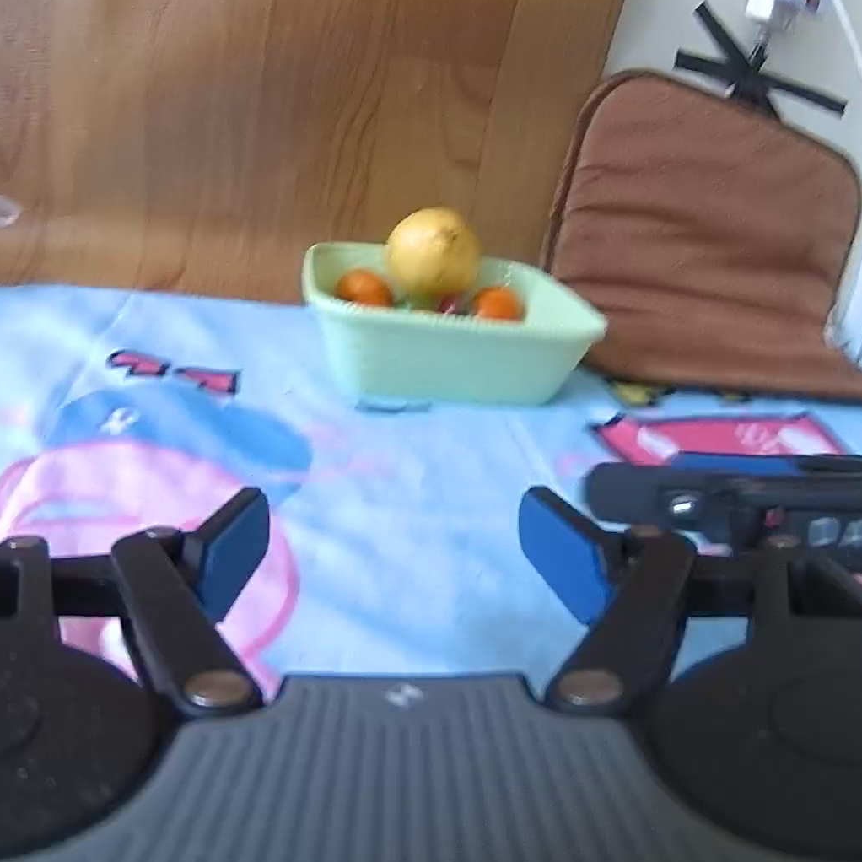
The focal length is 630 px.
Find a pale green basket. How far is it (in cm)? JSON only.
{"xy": [380, 354], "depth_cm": 32.7}
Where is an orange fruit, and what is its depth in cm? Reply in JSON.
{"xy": [362, 286], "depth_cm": 43.0}
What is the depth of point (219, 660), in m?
0.064
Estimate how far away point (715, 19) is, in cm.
46.3
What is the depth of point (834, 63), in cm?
49.1
